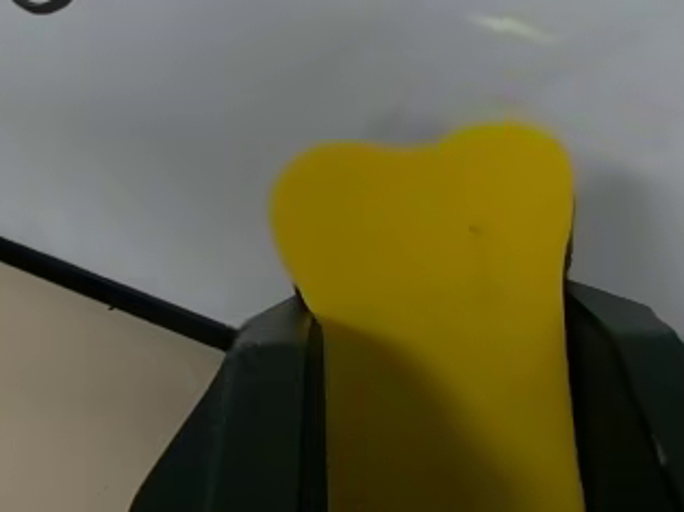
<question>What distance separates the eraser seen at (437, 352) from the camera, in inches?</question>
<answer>around 3.4 inches</answer>
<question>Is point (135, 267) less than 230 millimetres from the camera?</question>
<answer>yes</answer>
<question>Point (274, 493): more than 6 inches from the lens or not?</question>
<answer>no</answer>
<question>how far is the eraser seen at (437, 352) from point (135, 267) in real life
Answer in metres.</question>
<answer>around 0.080 metres</answer>
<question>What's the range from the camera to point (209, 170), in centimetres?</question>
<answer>around 14.3 centimetres</answer>
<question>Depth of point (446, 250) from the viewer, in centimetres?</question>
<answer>around 9.0 centimetres</answer>
